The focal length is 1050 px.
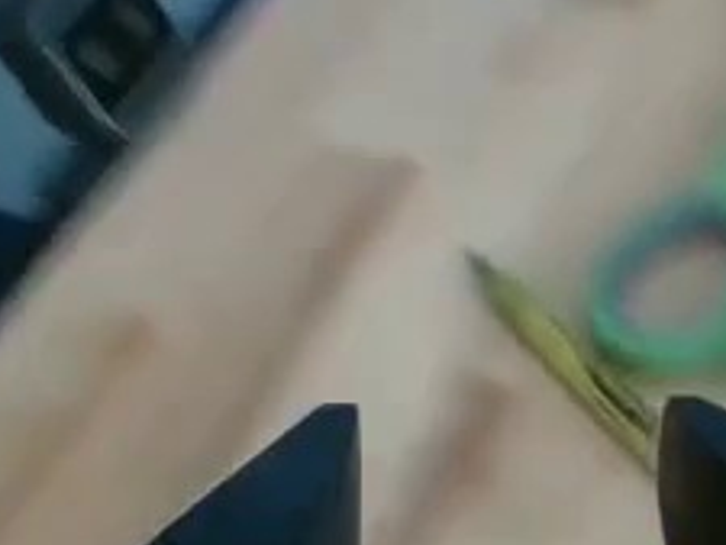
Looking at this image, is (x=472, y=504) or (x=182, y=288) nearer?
(x=472, y=504)

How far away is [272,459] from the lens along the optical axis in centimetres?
9.1

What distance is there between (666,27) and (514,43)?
44mm

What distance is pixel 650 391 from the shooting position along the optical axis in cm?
22.7

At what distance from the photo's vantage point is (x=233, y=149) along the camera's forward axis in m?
0.316

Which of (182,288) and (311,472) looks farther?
(182,288)

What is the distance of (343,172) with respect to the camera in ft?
0.972

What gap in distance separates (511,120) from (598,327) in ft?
0.259

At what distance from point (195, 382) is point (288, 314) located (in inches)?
1.14

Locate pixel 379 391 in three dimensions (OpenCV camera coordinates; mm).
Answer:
(4, 28, 249)

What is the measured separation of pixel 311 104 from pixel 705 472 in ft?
0.804

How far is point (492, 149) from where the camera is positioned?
0.935 ft

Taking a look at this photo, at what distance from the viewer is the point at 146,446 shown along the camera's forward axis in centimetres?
26.0

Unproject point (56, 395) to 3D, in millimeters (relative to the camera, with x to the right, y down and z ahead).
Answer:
(-80, 32, 279)

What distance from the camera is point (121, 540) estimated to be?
0.808 feet

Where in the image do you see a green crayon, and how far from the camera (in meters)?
[572, 362], 0.232 meters

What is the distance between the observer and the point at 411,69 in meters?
0.315
